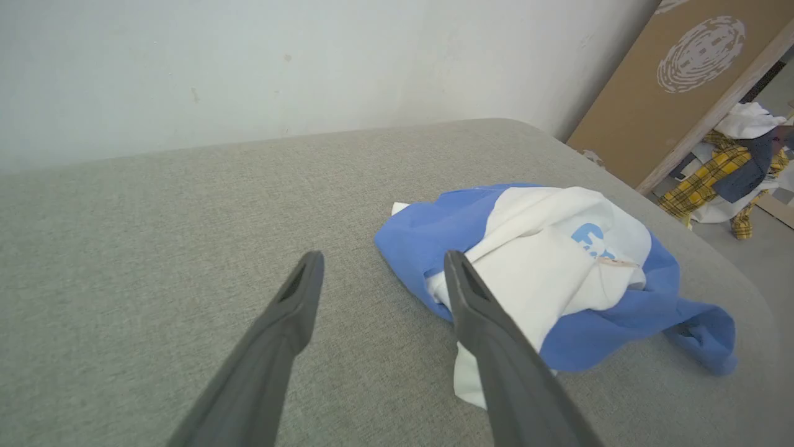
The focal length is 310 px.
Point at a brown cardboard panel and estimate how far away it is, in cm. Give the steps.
Position in the image: (676, 74)
Edge pixels: (640, 35), (714, 103)
Size in pixels = sqrt((714 - 640)**2 + (103 - 35)**2) = 100 px
Real size ~ 23.1 cm
Distance = focal length * real size / size in pixels = 310 * 23.1 / 100 = 71.6 cm
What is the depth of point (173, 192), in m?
0.247
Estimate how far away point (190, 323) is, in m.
0.168
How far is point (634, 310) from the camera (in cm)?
17.4
